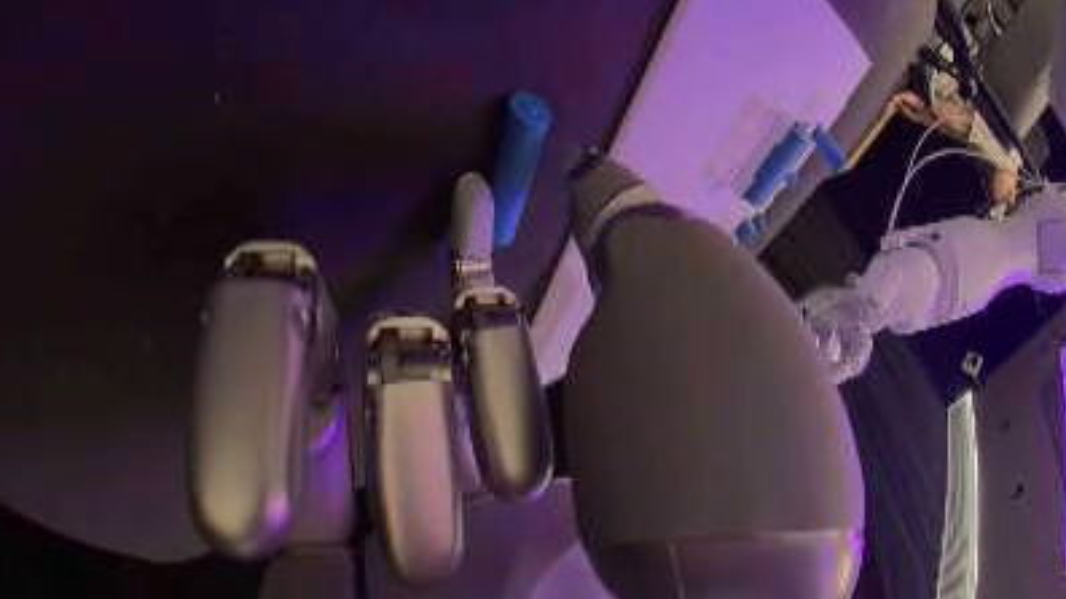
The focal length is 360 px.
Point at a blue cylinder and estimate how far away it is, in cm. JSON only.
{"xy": [530, 116], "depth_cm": 11.0}
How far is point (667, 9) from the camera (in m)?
0.118
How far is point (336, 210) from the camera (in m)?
0.103
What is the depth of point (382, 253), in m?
0.128
